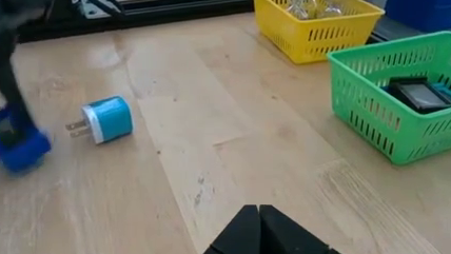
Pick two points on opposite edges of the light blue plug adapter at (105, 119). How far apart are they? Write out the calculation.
True size: about 5.2 cm
Opposite edges: (72, 132), (130, 110)
Size in the image = sqrt((130 - 72)^2 + (132 - 110)^2) = 62 px
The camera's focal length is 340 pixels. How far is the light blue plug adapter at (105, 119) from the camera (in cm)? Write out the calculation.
Depth = focal length * true size / size in the image = 340 * 5.2 / 62 = 28.5 cm
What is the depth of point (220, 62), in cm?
41.7
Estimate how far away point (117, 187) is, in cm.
25.7
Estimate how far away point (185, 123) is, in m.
0.32
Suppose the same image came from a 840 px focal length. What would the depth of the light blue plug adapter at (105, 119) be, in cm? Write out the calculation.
Depth = focal length * true size / size in the image = 840 * 5.2 / 62 = 70.5 cm
